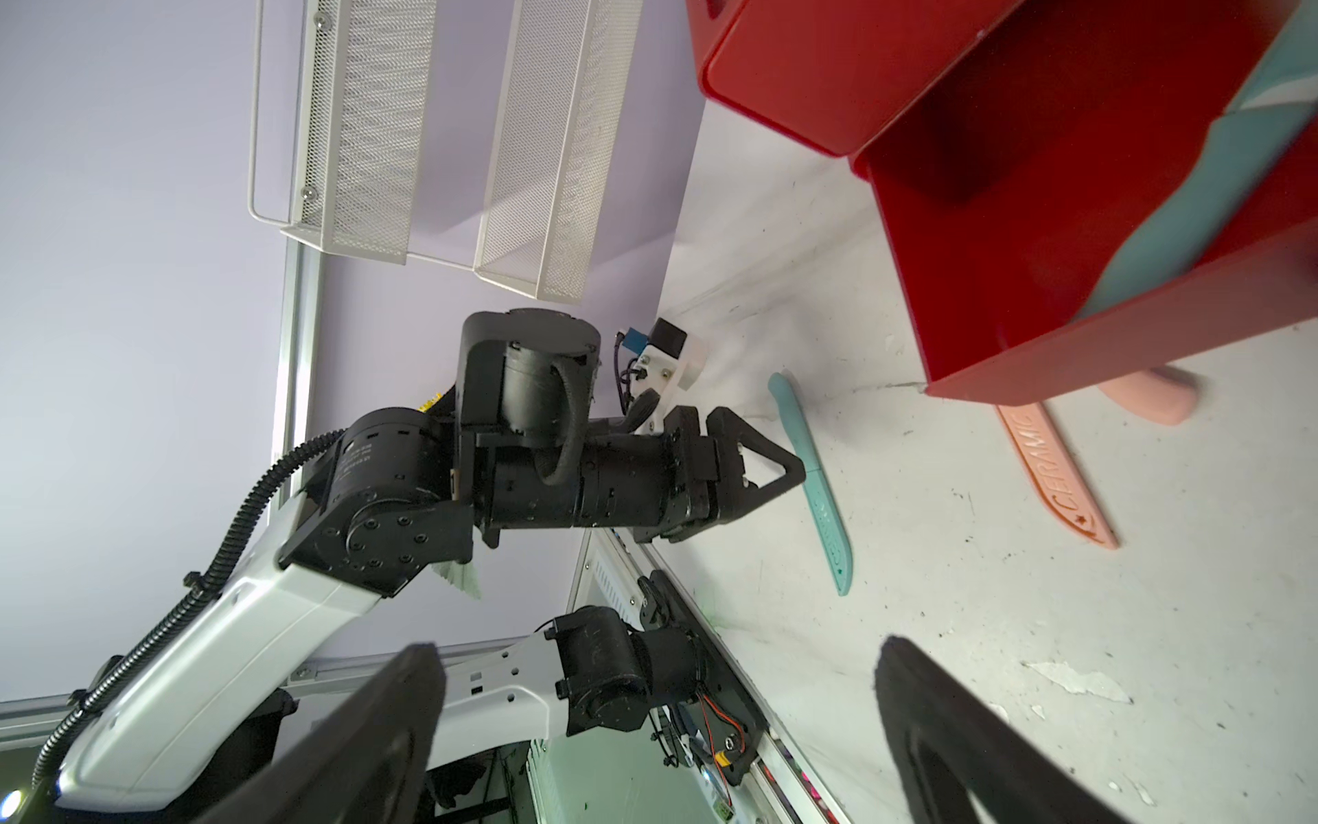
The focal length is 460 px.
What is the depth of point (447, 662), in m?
0.379
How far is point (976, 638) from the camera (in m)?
0.257
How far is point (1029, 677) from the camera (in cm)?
23.5
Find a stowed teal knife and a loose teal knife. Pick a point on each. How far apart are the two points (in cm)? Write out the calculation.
Stowed teal knife: pixel (1198, 193), depth: about 14.4 cm
Loose teal knife: pixel (821, 491), depth: about 35.4 cm
Gap in the image plane: about 13.0 cm
Depth gap = 35.4 - 14.4 = 21.0 cm
Total distance = sqrt(gap in the image plane^2 + depth gap^2) = sqrt(13.0^2 + 21.0^2) = 24.7 cm
